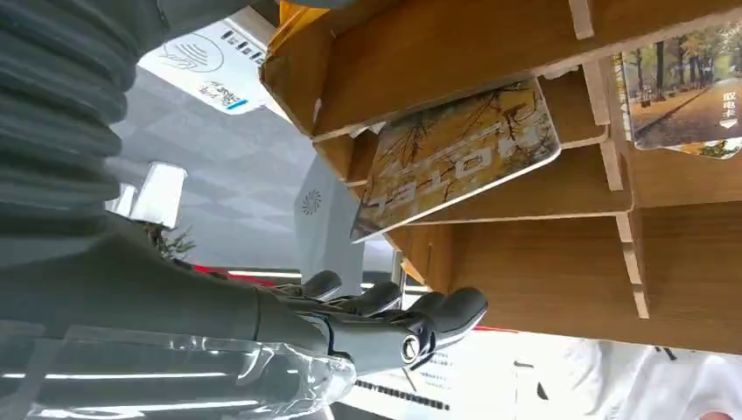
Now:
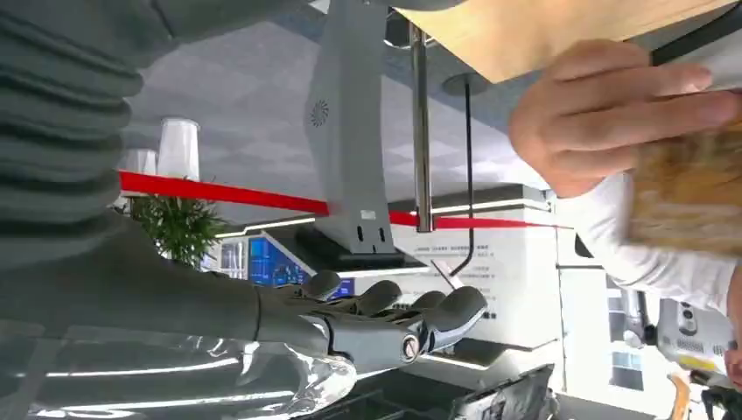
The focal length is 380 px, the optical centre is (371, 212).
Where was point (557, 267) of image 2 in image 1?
[516, 365]
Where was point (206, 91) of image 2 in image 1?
[202, 146]
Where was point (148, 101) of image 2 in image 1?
[141, 143]
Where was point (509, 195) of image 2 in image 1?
hidden
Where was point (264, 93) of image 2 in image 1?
[259, 158]
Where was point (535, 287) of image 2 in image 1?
[492, 381]
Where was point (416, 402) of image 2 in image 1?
out of view
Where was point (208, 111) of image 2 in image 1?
[200, 163]
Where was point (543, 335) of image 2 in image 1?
out of view
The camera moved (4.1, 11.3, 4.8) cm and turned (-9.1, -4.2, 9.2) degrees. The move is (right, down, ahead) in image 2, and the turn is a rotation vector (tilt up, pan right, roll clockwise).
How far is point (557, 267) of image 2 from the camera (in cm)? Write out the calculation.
In image 1: (516, 365)
Lens distortion: small
Corrected for the turn = (516, 365) rotated by (9.1, 4.2, -9.2) degrees = (559, 276)
Parallax in y = 276 - 267 = 9 px, too small to triangulate
Estimated depth ≈ 519.5 cm
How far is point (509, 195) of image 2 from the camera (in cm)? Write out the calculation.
In image 1: hidden, so can't triangulate
Estimated depth ≈ 509.3 cm
